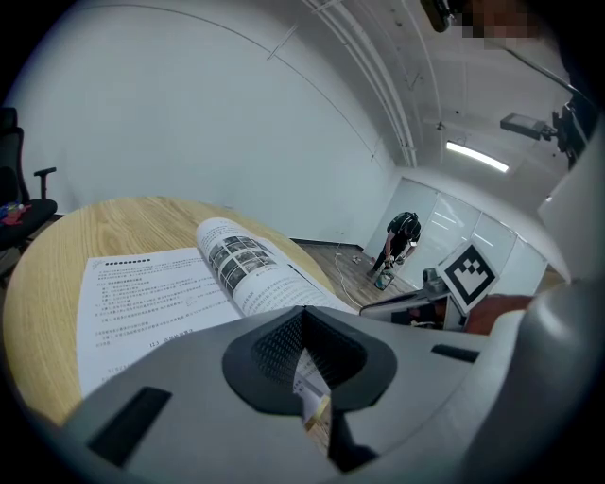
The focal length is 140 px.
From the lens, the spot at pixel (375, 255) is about 12.4 feet away.
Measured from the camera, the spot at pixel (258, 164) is 4.7 feet away.
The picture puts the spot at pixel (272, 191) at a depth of 5.6 feet.
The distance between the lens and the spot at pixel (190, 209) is 1.1 feet.
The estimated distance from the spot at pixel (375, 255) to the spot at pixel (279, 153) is 11.7 feet.
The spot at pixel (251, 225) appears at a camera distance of 1.4 feet.
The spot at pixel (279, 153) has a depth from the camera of 4.9 feet.
